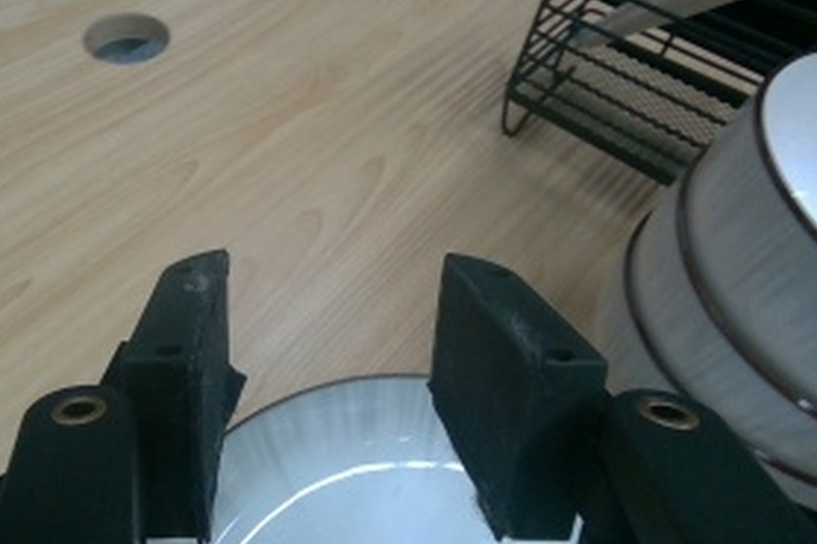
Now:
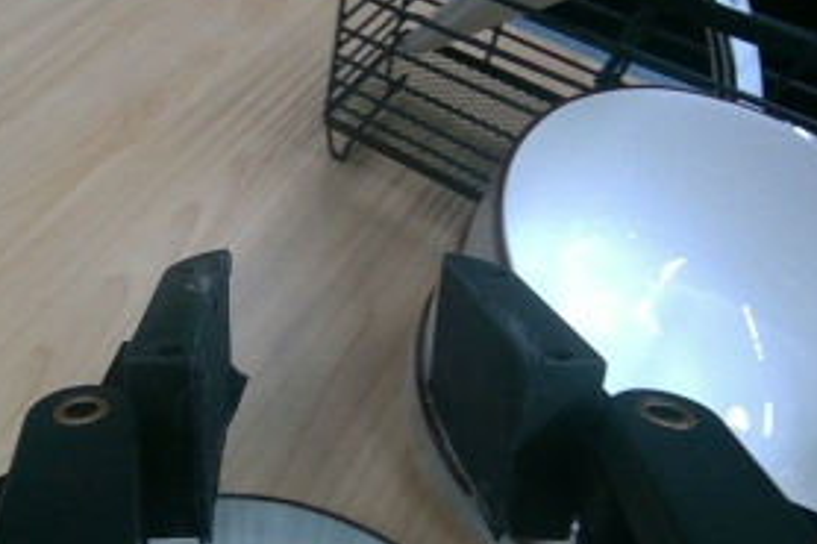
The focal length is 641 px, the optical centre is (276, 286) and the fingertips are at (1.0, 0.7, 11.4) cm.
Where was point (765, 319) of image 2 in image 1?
out of view
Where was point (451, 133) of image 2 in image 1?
[613, 122]
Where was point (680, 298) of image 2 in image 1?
out of view
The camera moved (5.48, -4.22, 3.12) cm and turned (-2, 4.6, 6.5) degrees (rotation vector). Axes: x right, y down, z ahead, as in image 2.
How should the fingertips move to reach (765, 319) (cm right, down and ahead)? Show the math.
Same point in image 1: out of view, so can't triangulate
Depth ≈ 17.0 cm
Right of the camera = (x − centre x) × depth ÷ focal length = (765 − 276) × 17.0 ÷ 641 = 13.0 cm
Down from the camera = (y − centre y) × depth ÷ focal length = (319 − 286) × 17.0 ÷ 641 = 0.9 cm
Offset = (right, down, depth) − fingertips = (13.0, 0.9, 17.0) − (1.0, 0.7, 11.4) = (12.0, 0.2, 5.6) cm
Between the fingers? no
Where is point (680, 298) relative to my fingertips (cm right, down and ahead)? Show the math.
Same point in image 1: out of view, so can't triangulate
Depth ≈ 17.7 cm
Right of the camera = (x − centre x) × depth ÷ focal length = (680 − 276) × 17.7 ÷ 641 = 11.2 cm
Down from the camera = (y − centre y) × depth ÷ focal length = (298 − 286) × 17.7 ÷ 641 = 0.3 cm
Offset = (right, down, depth) − fingertips = (11.2, 0.3, 17.7) − (1.0, 0.7, 11.4) = (10.2, -0.4, 6.3) cm
Between the fingers? no
